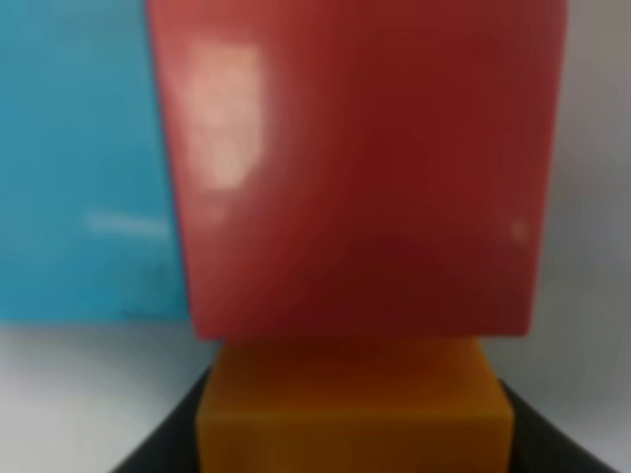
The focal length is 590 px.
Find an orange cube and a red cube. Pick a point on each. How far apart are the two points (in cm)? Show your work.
Orange cube: at (333, 404), depth ≈ 8.6 cm
Red cube: at (360, 145), depth ≈ 6.8 cm
Difference across the image ≈ 3.5 cm
Depth difference = 8.6 - 6.8 = 1.8 cm
Straight-line distance = √(difference across the image² + depth difference²) = √(3.5² + 1.8²) = 3.9 cm
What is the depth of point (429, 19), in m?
0.063
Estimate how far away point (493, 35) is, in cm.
6.3
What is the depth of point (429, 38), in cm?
6.4
